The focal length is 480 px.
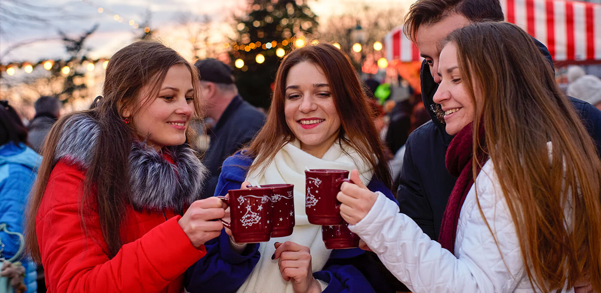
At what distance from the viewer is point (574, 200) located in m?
1.70

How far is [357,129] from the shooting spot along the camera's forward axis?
2.66m

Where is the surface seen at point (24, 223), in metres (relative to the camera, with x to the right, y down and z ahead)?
(-1.32, 0.37, 2.30)

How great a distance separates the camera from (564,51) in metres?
5.96

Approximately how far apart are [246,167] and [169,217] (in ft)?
1.83

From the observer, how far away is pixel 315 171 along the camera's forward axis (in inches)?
73.3

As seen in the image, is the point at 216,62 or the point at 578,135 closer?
the point at 578,135

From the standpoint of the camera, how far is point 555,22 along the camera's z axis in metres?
5.92

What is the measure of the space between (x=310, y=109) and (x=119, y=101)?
3.08 feet

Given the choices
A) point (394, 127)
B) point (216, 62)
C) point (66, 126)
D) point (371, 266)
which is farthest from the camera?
point (394, 127)

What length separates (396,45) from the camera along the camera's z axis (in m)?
7.45

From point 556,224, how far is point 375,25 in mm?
35049

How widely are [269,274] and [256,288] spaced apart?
93 mm

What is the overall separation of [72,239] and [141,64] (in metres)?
0.80

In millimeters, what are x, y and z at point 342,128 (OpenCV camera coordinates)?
(236, -102, 2723)

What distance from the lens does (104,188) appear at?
6.37ft

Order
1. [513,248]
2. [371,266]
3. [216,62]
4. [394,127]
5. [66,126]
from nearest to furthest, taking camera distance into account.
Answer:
[513,248] < [66,126] < [371,266] < [216,62] < [394,127]

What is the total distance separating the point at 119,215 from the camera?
1956 mm

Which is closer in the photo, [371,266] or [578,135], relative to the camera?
[578,135]

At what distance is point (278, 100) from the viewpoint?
275 centimetres

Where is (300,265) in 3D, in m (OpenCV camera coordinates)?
(0.00, 0.54, 2.19)

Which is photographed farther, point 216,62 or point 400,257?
point 216,62

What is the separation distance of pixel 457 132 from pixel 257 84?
1650 cm
